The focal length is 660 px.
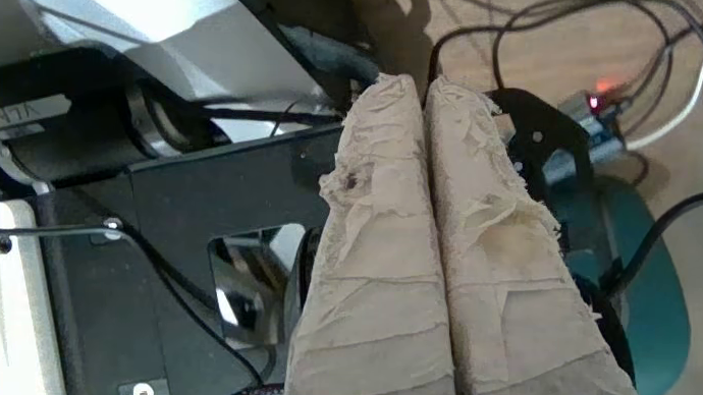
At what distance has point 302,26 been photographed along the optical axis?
496mm

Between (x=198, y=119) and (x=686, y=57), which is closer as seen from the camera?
(x=198, y=119)

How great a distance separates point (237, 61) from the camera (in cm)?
48.3

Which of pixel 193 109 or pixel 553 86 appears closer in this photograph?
pixel 193 109

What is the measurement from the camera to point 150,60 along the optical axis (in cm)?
46.8

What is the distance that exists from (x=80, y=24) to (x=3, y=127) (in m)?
0.15

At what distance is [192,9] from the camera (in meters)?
0.43

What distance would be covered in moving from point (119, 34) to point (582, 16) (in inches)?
22.29

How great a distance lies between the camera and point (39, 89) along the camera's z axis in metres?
0.49

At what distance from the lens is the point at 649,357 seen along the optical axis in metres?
0.85

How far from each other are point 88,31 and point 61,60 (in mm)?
40

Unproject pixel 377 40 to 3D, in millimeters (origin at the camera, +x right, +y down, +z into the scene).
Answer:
(31, -195, 792)

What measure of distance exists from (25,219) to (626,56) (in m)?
0.73

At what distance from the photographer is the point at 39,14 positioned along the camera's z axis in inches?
16.58

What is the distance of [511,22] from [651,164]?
43.8 centimetres

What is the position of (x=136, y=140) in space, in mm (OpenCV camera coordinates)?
(-173, -46, 524)

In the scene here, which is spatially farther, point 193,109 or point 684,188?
point 684,188

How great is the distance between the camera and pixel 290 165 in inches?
17.95

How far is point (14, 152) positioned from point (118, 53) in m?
0.17

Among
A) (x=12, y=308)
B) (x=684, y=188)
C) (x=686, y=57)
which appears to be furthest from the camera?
(x=684, y=188)

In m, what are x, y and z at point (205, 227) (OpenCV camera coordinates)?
(-0.105, 0.021, 0.474)

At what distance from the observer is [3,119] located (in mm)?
517

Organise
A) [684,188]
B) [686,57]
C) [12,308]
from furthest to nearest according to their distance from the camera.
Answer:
[684,188] > [686,57] > [12,308]
